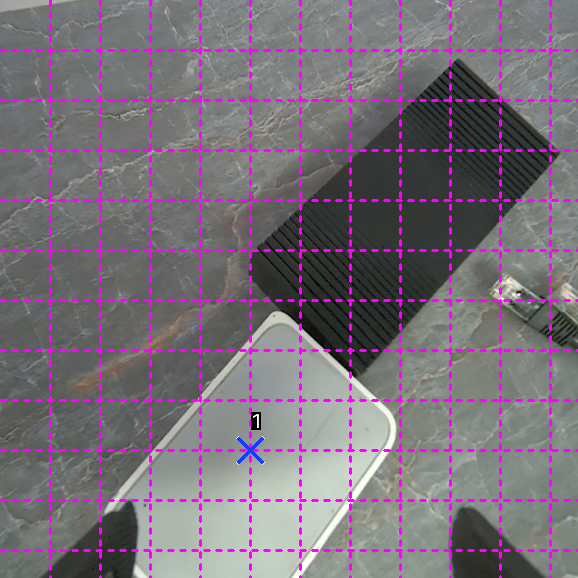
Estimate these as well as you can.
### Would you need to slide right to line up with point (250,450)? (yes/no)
no

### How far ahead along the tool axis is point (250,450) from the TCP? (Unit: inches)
about 2.1 in

